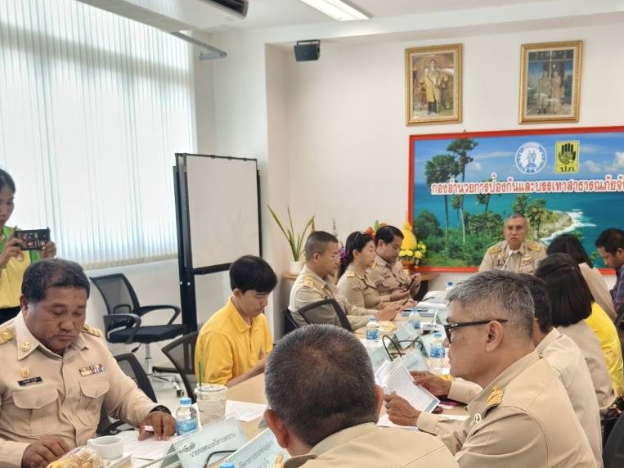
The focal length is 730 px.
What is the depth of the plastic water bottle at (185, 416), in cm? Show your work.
Endpoints: (183, 396), (185, 435)
Real size ~ 14.2 cm
Size in the image = sqrt((185 - 183)**2 + (435 - 396)**2) = 39 px
Distance = focal length * real size / size in the image = 730 * 14.2 / 39 = 265.8 cm
